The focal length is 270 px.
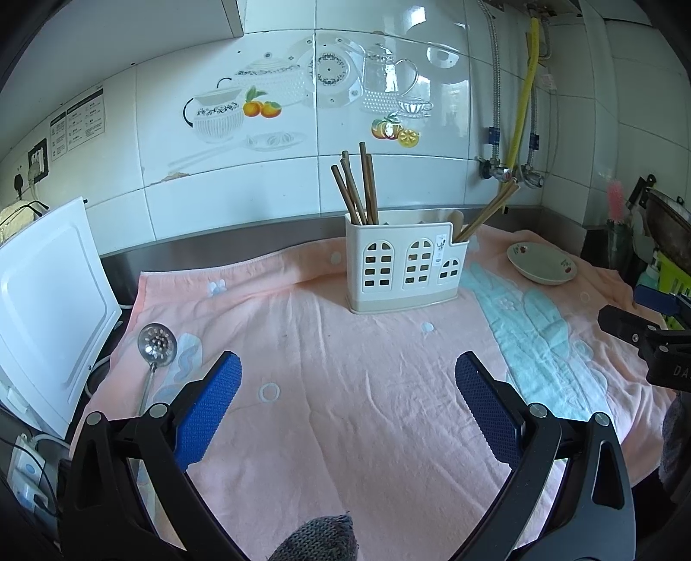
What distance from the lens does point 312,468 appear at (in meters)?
0.20

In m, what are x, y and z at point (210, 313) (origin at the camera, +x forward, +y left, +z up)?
(0.397, 0.230, -0.058)

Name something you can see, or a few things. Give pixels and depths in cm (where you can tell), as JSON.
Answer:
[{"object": "white utensil holder", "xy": [406, 268], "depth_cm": 38.2}, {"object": "metal slotted spoon", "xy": [156, 345], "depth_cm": 29.7}, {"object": "shallow ceramic dish", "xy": [541, 263], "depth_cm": 51.8}, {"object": "pink towel", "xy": [345, 388], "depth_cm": 28.9}, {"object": "white appliance", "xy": [47, 311]}]

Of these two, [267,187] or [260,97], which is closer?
[260,97]

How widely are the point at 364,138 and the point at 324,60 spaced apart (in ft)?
0.55

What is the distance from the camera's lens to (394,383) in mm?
294

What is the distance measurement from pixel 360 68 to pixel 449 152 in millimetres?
254

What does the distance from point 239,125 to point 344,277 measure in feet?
1.11

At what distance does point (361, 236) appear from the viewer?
0.35 m

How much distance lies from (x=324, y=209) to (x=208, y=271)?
24.6 centimetres

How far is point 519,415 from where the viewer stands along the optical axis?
2.37 inches

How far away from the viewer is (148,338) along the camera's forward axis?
0.964 ft

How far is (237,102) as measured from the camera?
343mm

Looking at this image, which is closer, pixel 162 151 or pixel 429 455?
pixel 429 455

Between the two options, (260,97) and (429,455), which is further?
(260,97)

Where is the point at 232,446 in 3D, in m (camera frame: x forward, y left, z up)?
(0.214, 0.118, -0.171)

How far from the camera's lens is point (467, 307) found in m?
0.42

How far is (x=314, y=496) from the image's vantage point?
17.7cm
